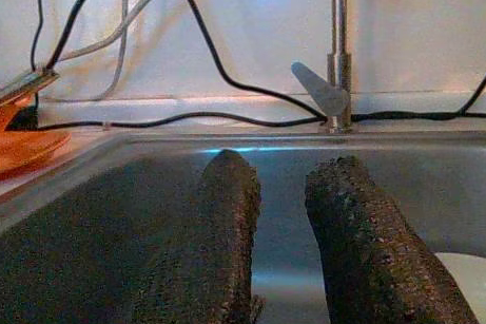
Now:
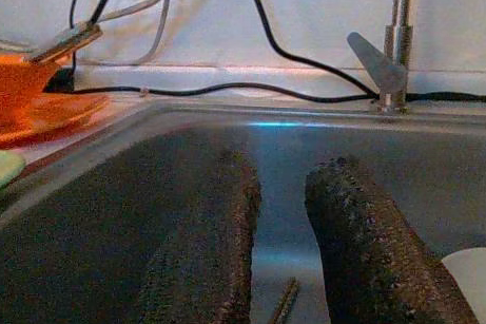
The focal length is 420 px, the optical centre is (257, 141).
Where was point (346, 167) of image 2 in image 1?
on the gripper
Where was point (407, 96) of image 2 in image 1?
[352, 117]
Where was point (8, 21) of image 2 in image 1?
out of view
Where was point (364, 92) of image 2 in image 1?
[313, 115]
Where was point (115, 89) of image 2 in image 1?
[78, 124]
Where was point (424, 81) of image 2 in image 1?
[366, 103]
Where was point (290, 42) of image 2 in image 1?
[240, 73]
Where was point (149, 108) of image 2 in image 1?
[111, 140]
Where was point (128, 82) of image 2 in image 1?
[90, 117]
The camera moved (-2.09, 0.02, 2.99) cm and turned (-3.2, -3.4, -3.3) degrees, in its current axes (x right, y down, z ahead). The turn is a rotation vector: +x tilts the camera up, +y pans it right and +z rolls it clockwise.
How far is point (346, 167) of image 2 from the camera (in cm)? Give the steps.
In image 1: it moves with the camera, so can't triangulate
Depth by eye ≈ 9.1 cm
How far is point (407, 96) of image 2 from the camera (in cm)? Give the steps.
In image 1: (352, 117)
Lens distortion: small
With the camera's turn undone = (352, 117) rotated by (3.2, 3.4, 3.3) degrees = (381, 99)
Shift in x = 381 − 407 = -26 px
Pixels from centre = 381 − 257 = 124 px
Depth = (focal length × move right − pixels from centre × move ahead) ÷ shift = (420 × (-2.09) − 124 × 2.99) ÷ (-26) = (-877.8 − 370.76) ÷ (-26) = -1248.56 ÷ (-26) = 48.0 cm
